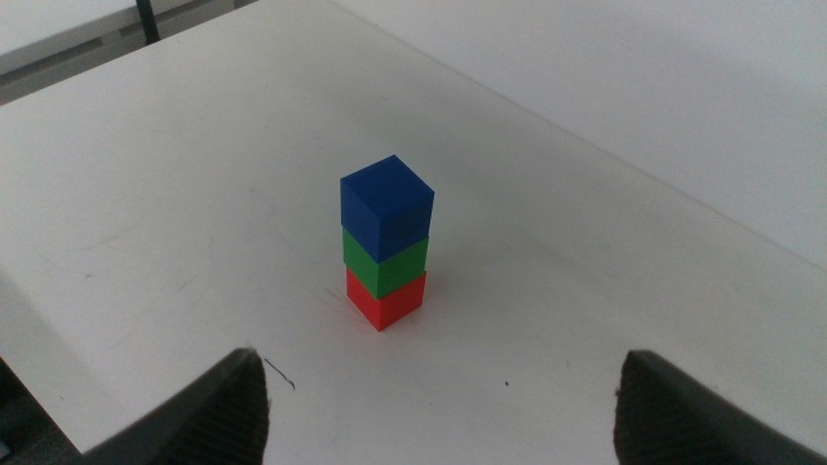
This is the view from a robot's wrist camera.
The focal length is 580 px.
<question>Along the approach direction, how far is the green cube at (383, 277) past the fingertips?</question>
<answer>32cm</answer>
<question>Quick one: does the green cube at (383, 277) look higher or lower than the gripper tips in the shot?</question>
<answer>Higher</answer>
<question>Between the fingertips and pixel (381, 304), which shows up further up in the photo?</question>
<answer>Pixel (381, 304)</answer>
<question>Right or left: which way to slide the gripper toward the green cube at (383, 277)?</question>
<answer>Left</answer>
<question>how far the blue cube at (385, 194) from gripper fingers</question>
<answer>31cm</answer>
